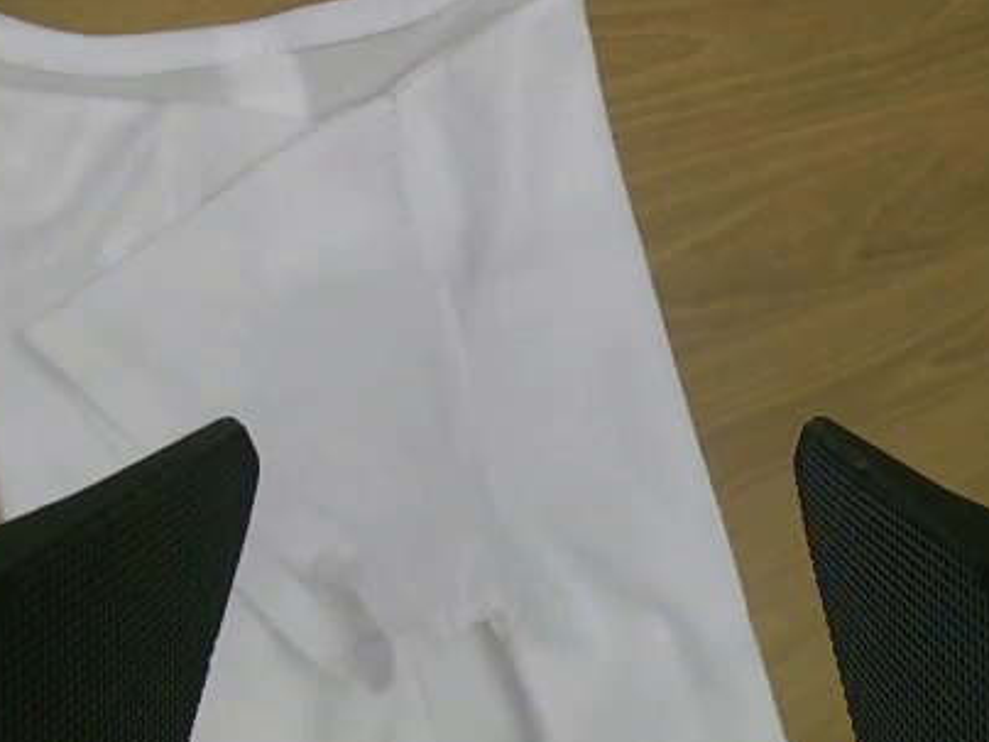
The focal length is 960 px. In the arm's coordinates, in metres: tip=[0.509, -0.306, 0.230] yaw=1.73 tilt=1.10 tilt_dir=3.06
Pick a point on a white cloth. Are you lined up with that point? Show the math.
White cloth: at (339, 224)
Where the gripper would land if lowered straight down: (304, 467)
Offset right in the image ≈ 0.008 m
Offset up in the image ≈ 0.083 m
Image right, in the arm's axes = (cos(yaw), sin(yaw)) = (cos(1.73), sin(1.73)) = (-0.159, 0.987)
Image up, in the arm's axes = (-sin(yaw), cos(yaw)) = (-0.987, -0.159)
Move = offset right * image right + offset up * image up = 0.008 * (-0.159, 0.987) + 0.083 * (-0.987, -0.159) = (-0.083, -0.005) m
Goal = tip + move = (0.509, -0.306) + (-0.083, -0.005) = (0.426, -0.311) m
Distance to move = sqrt((-0.083)^2 + (-0.005)^2) = 0.083 m
Lined up (within 0.02 m)? 0.083 >= 0.02, so no
